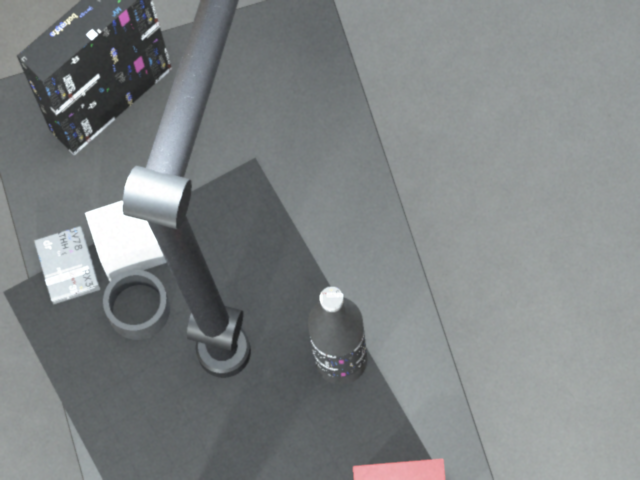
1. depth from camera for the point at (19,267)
~4.28 metres
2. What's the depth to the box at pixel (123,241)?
~3.30 metres
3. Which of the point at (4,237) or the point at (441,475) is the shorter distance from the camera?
the point at (441,475)
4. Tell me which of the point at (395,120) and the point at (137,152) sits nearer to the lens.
the point at (137,152)
